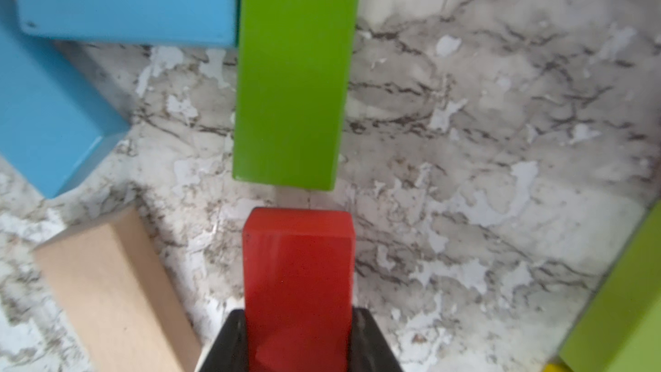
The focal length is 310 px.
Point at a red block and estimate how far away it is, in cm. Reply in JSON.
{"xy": [299, 244], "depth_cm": 7.9}
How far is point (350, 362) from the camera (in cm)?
8.7
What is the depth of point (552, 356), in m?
0.11
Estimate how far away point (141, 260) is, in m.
0.10
